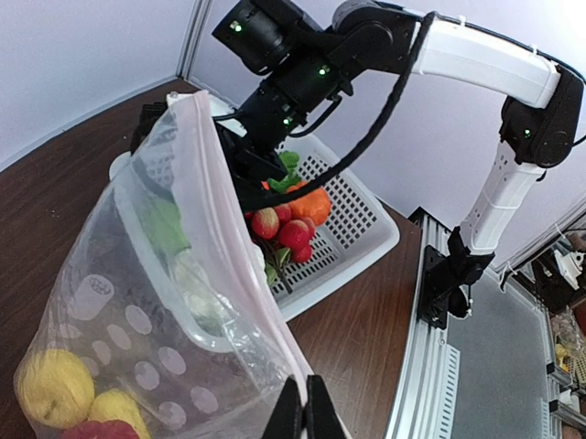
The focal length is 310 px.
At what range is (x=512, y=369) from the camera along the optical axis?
20.65 inches

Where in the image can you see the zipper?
(206, 155)

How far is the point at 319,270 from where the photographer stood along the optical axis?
47.1cm

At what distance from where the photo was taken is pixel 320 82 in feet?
0.796

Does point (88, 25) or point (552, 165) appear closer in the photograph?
point (552, 165)

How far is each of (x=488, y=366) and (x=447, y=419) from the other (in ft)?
0.598

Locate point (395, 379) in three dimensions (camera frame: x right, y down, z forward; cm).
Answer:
(14.0, 22.6, 41.0)

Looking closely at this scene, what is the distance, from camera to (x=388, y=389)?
395mm

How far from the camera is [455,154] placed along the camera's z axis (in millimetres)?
618

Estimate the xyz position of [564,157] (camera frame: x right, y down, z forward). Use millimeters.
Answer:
(319, -86, 272)

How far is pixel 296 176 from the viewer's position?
542 millimetres

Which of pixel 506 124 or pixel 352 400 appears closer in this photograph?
pixel 506 124

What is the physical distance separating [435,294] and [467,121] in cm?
36.9

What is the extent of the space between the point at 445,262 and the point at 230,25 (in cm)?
51.5

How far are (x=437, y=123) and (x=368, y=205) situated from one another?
0.293 m

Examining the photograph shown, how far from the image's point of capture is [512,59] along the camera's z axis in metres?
0.216

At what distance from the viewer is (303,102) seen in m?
0.254

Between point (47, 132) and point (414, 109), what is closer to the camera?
point (47, 132)
